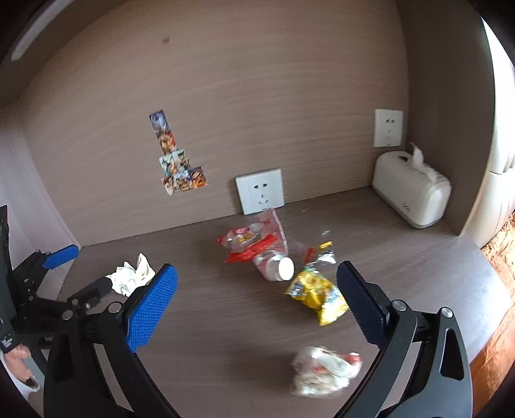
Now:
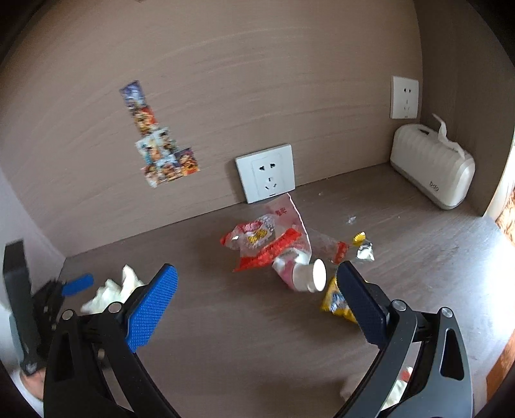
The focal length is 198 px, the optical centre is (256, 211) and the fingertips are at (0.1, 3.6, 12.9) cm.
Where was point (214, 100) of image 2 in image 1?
[221, 131]
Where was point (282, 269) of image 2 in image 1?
[259, 263]
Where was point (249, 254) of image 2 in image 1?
[237, 250]
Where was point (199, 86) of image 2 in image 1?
[210, 119]
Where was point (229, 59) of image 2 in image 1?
[235, 98]
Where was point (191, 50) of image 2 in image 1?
[205, 90]
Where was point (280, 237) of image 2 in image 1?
[261, 240]
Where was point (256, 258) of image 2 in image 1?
[241, 253]
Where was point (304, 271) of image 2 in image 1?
[273, 264]
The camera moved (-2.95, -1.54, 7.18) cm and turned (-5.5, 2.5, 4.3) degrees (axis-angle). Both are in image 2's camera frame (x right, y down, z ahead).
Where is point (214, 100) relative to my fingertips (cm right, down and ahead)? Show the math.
Match in image 1: (221, 131)
Lens distortion: too large to triangulate
Estimated depth ≈ 22.2 cm
Right of the camera ≈ -5.4 cm
Down from the camera ≈ -14.3 cm
From the fingertips = (right, down, depth) − fingertips = (-5.4, -14.3, 22.2) − (0.1, 3.6, 12.9) = (-5.5, -17.9, 9.3) cm
Between the fingers? no
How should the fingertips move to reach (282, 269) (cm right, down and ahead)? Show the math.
Match in image 1: (259, 263)
Lens distortion: small
Without the rotation = (259, 263) rotated by (5.5, -2.5, -4.3) degrees = (253, 243)
Disparity in x = 253 − 282 = -29 px
Pixels from centre = 253 − 256 = -3 px
Depth = (focal length × move right − pixels from centre × move ahead) / disparity = (198 × (-2.95) − (-3) × 7.18) / (-29) = (-584.1 − (-21.54)) / (-29) = -562.56 / (-29) = 19.4 cm
Right of the camera ≈ 2.6 cm
Down from the camera ≈ 5.9 cm
From the fingertips = (right, down, depth) − fingertips = (2.6, 5.9, 19.4) − (0.1, 3.6, 12.9) = (2.5, 2.3, 6.5) cm
Between the fingers? no
